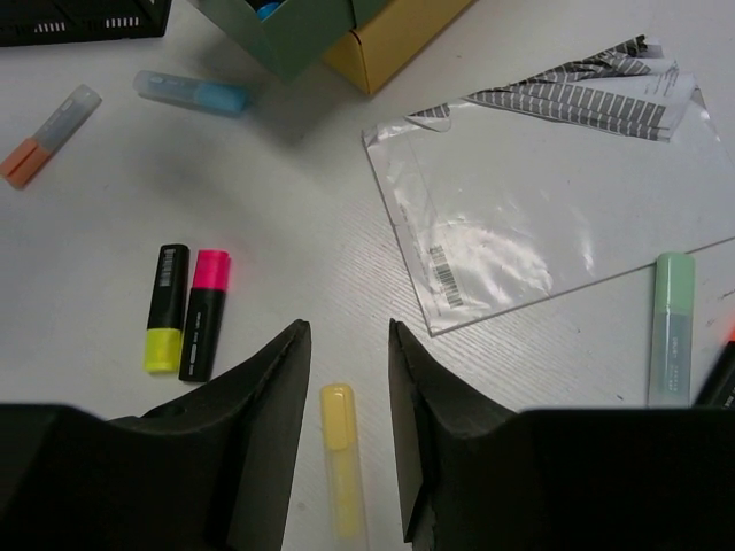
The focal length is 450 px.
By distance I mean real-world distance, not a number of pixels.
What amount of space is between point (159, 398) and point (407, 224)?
0.240 meters

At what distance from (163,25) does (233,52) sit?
8.7cm

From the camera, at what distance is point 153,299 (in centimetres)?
36.3

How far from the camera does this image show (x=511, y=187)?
356 mm

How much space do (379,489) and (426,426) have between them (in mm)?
274

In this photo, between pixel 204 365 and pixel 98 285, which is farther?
pixel 98 285

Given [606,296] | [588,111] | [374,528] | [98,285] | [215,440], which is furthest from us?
[98,285]

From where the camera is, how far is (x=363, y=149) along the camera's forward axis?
0.389 m

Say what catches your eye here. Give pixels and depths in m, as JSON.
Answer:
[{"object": "green highlighter", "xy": [673, 326], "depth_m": 0.303}]

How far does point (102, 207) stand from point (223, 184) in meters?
0.117

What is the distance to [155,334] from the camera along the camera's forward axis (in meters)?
0.351

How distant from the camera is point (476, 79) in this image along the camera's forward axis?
392 mm

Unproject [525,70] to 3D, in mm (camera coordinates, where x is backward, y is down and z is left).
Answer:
(-388, -184, -137)

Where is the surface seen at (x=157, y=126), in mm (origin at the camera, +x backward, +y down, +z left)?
(-426, -148, 201)

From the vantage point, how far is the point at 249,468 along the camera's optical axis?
72 millimetres

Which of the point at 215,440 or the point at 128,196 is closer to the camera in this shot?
the point at 215,440

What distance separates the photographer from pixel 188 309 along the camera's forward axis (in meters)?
0.357

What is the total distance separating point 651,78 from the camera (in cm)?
34.2
